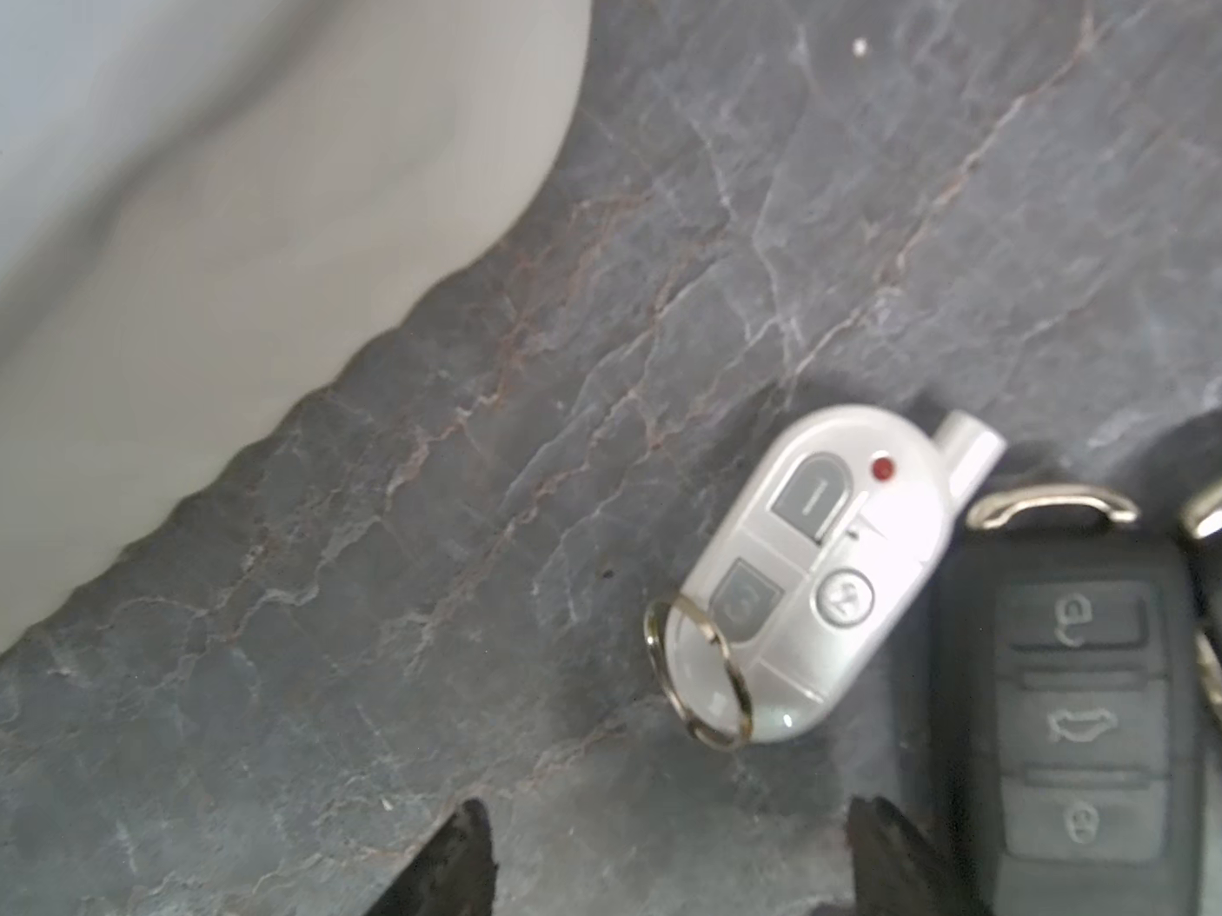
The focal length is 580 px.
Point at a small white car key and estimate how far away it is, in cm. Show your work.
Position in the image: (819, 560)
Endpoints: (688, 727), (916, 427)
Size in pixels = √((916 − 688)² + (727 − 427)²) = 377 px
Physical size ≈ 5.9 cm
Distance from the camera = focal length × physical size ÷ size in pixels = 580 × 5.9 ÷ 377 = 9.1 cm
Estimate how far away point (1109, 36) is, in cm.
8.2
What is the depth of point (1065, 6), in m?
0.082
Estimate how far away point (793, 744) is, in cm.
10.4
